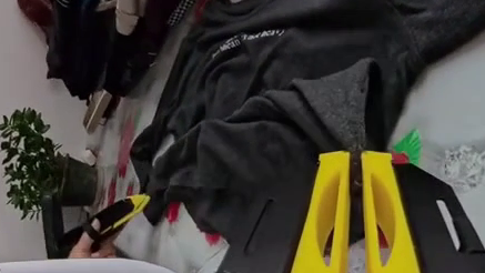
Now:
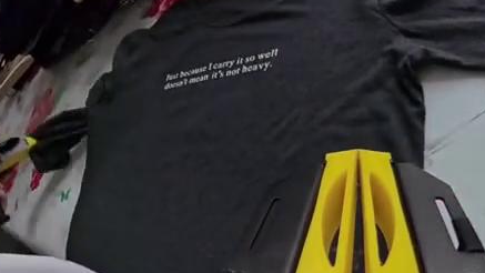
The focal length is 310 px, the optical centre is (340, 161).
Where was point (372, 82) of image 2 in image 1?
[400, 66]
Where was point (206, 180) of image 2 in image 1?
[249, 201]
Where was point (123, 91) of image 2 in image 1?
[179, 112]
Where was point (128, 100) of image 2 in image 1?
[183, 121]
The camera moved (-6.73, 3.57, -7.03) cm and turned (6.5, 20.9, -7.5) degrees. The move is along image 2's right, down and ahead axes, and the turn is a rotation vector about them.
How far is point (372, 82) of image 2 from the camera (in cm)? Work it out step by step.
Match in image 1: (400, 66)
Lens distortion: small
Without the rotation = (400, 66) rotated by (-6.5, -20.9, 7.5) degrees = (295, 105)
Parallax in x = 295 − 372 = -77 px
Pixels from centre = 295 − 340 = -45 px
Depth = (focal length × move right − pixels from centre × move ahead) ÷ parallax = (310 × (-6.73) − (-45) × (-7.03)) ÷ (-77) = (-2086.3 − 316.35) ÷ (-77) = -2402.65 ÷ (-77) = 31.2 cm
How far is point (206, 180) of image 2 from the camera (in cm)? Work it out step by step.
Match in image 1: (249, 201)
Lens distortion: too large to triangulate
Depth by eye ≈ 34.3 cm
